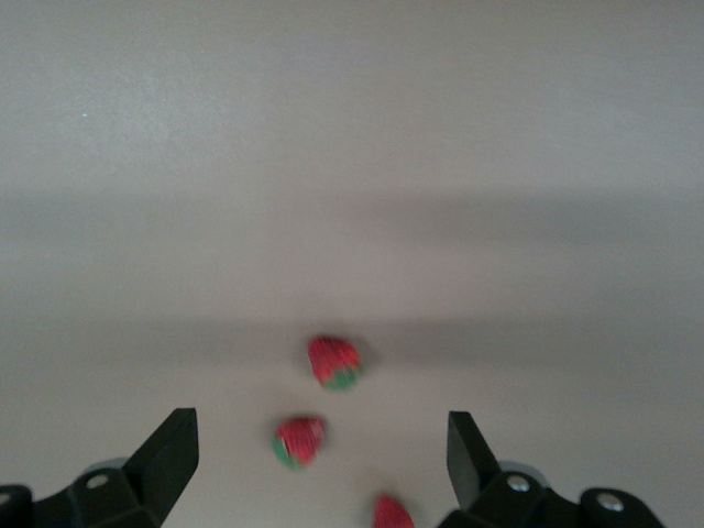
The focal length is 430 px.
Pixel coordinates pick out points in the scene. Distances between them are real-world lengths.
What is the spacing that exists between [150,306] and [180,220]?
6.5 centimetres

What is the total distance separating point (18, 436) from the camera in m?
0.315

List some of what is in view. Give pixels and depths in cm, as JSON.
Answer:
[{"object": "strawberries", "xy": [300, 439], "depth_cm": 29.0}]

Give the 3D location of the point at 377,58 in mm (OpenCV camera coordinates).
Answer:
(13, -120, 245)

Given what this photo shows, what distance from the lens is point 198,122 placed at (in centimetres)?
25.6

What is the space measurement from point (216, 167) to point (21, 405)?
0.760 ft

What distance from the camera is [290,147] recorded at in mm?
259

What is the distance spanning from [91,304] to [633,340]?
36.9cm

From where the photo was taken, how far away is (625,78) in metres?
0.245

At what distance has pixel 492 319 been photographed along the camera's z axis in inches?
11.22

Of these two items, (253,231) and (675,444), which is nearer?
(253,231)

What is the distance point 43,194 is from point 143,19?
0.126 m

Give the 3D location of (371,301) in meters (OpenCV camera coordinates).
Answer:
(0.011, 0.024, 0.283)

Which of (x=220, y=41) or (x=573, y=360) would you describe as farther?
(x=573, y=360)

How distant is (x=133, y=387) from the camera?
30.3 centimetres

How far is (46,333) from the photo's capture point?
0.963 ft

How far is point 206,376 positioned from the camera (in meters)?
0.300

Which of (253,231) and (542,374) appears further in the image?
(542,374)
